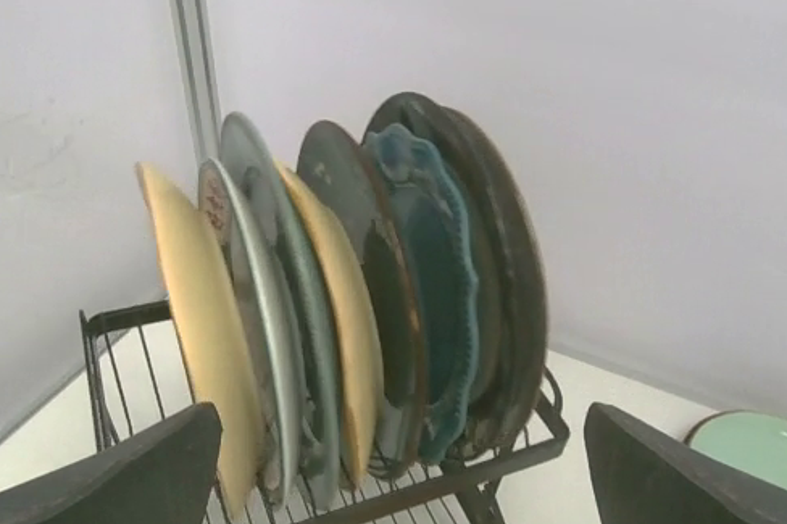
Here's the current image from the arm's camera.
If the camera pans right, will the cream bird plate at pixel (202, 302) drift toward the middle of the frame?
no
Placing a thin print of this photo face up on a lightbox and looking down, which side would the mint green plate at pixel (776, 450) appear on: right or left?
right
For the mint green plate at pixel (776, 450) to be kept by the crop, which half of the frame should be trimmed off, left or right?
left
